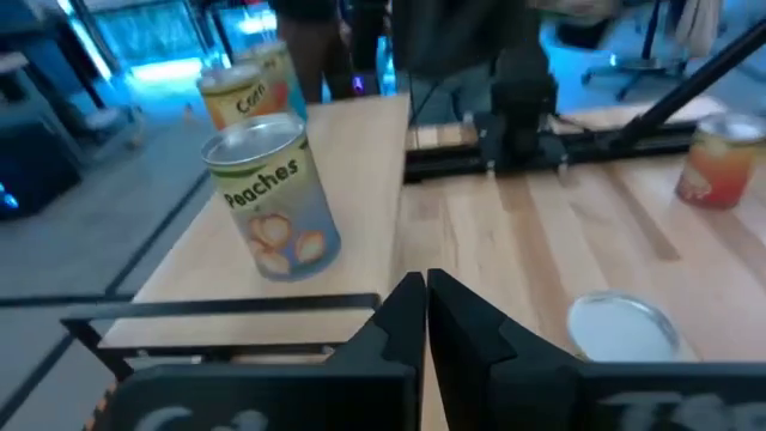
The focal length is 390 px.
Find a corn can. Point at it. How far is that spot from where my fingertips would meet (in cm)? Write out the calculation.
Where the fingertips would meet: at (422, 287), depth ≈ 11.0 cm
Corn can: at (241, 95), depth ≈ 36.2 cm
Ahead = object depth - fingertip depth = 36.2 - 11.0 = 25.2 cm
Right of the fingertips ≈ -14.7 cm
Down from the fingertips ≈ -13.6 cm
Straight-line distance = √(ahead² + right² + down²) = √(25.2² + (-14.7)² + (-13.6)²) = 32.2 cm
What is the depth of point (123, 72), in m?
4.216
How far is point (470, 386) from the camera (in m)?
0.068
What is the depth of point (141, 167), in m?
2.864
